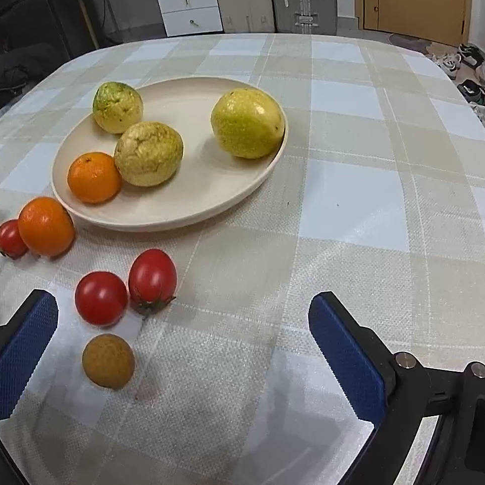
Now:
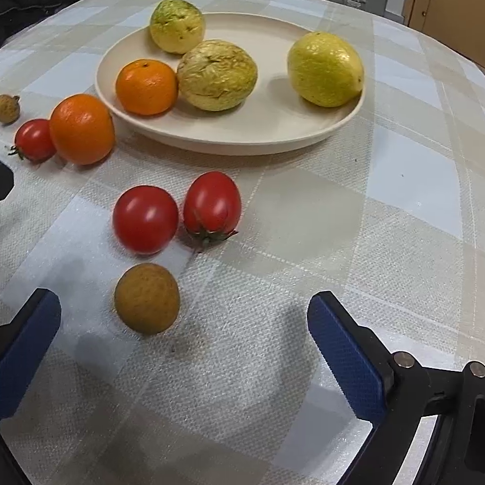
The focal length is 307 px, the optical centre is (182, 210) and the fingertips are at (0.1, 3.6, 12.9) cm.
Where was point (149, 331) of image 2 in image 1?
[113, 386]
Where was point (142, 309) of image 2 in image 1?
[101, 369]
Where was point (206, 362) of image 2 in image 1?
[163, 404]
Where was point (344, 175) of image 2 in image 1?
[276, 221]
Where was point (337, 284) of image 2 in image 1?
[272, 326]
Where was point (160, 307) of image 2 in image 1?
[114, 367]
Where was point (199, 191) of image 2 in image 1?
[138, 269]
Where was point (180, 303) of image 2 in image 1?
[136, 361]
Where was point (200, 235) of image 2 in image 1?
[143, 306]
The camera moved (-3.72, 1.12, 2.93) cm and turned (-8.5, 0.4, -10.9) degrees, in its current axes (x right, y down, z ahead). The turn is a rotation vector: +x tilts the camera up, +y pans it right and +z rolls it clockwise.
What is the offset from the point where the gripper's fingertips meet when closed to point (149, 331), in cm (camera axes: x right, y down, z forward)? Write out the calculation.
Same point in image 1: (113, 386)
Lens distortion: too large to triangulate
Depth by eye ~ 11.3 cm
Right of the camera ~ -1.3 cm
Down from the camera ~ 4.8 cm
Offset = (right, down, depth) - fingertips = (-1.3, 4.8, 11.3) - (0.1, 3.6, 12.9) = (-1.4, 1.2, -1.6) cm
Between the fingers? yes
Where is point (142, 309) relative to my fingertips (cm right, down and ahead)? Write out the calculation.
Same point in image 1: (101, 369)
Lens distortion: too large to triangulate
Depth by eye ~ 10.9 cm
Right of the camera ~ -1.5 cm
Down from the camera ~ 3.7 cm
Offset = (right, down, depth) - fingertips = (-1.5, 3.7, 10.9) - (0.1, 3.6, 12.9) = (-1.6, 0.1, -2.0) cm
Between the fingers? yes
